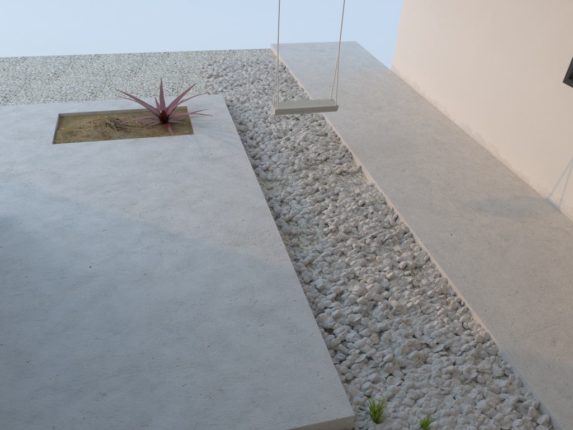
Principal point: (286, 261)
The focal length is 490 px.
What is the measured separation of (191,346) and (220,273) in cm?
50

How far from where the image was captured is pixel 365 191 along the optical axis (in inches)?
136

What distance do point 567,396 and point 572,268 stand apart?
97 centimetres

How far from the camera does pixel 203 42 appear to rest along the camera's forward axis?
8.07m

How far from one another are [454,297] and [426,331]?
337 millimetres

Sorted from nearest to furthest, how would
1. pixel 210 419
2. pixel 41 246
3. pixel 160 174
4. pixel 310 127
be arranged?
pixel 210 419 → pixel 41 246 → pixel 160 174 → pixel 310 127

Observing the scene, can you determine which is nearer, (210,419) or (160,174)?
(210,419)

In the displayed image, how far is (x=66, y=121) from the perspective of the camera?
3.91m

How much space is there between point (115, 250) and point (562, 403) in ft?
7.44

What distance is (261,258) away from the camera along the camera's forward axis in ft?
8.76

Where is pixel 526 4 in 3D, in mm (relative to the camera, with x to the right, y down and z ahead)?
(1619, -1733, 3327)

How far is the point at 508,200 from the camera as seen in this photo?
3.36m

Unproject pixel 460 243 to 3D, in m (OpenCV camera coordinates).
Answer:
(1.04, -0.11, 2.96)

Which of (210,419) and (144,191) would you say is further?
(144,191)

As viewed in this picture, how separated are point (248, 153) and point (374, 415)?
2.34 meters

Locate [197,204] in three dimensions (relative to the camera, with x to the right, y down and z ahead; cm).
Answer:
(-55, -35, 304)

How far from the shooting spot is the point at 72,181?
3.18 meters

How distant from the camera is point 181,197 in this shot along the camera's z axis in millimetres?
3093

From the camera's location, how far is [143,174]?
10.8 feet

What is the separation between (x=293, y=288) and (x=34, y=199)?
173cm

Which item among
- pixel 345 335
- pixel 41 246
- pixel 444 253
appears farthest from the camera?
pixel 444 253

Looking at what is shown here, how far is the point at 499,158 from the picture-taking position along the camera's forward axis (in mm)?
3790

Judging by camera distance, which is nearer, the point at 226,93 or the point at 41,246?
the point at 41,246
